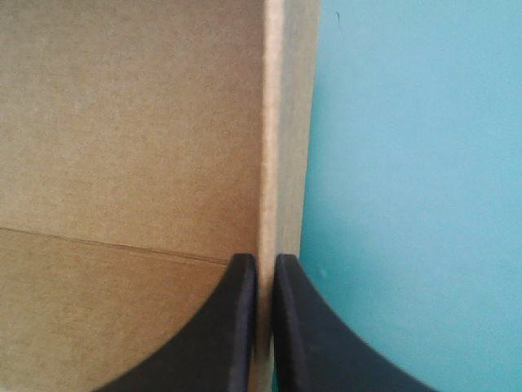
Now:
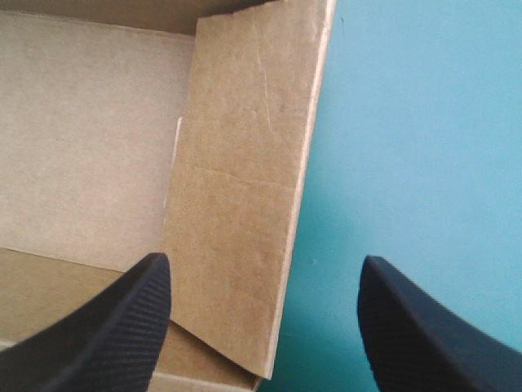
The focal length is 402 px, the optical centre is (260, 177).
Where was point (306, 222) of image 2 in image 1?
[313, 231]
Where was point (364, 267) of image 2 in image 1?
on the gripper
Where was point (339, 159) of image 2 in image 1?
[346, 158]
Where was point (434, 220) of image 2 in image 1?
[460, 221]
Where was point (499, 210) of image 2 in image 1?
out of view
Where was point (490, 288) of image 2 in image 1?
out of view
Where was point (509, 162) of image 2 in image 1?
out of view
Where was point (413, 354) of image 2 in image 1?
on the gripper
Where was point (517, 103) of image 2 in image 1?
out of view
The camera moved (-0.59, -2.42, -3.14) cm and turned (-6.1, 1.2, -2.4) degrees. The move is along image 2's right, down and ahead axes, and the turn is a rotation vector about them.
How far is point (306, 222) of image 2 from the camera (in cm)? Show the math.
Match in image 1: (313, 231)
Lens distortion: small
With the camera's turn undone = (313, 231) rotated by (6.1, -1.2, 2.4) degrees = (303, 190)
Shift in y = 190 - 222 = -32 px
Pixels from centre = 190 - 177 = 13 px
Depth = (focal length * move down - pixels from centre * move ahead) / shift = (402 * (-2.42) - 13 * (-3.14)) / (-32) = (-972.84 - (-40.82)) / (-32) = -932.02 / (-32) = 29.1 cm
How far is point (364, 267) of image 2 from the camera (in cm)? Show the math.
Match in image 1: it moves with the camera, so can't triangulate
Depth by eye ~ 11.6 cm
